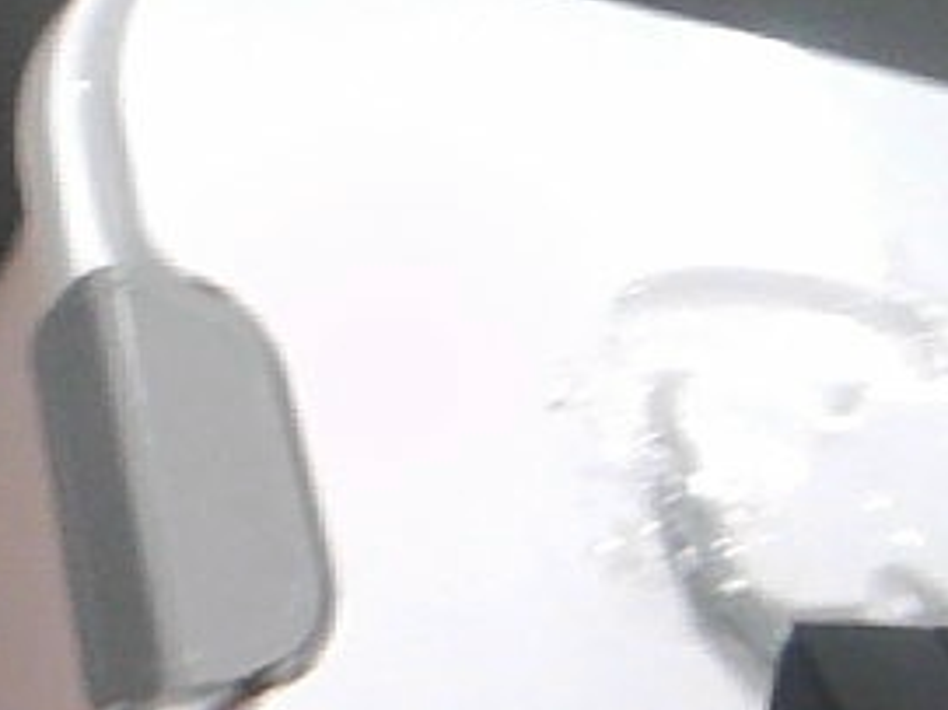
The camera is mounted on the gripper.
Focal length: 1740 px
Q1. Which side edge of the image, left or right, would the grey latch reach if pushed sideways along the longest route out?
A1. right

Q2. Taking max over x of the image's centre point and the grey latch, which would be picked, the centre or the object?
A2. the centre

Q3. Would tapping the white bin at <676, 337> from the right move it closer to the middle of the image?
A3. yes

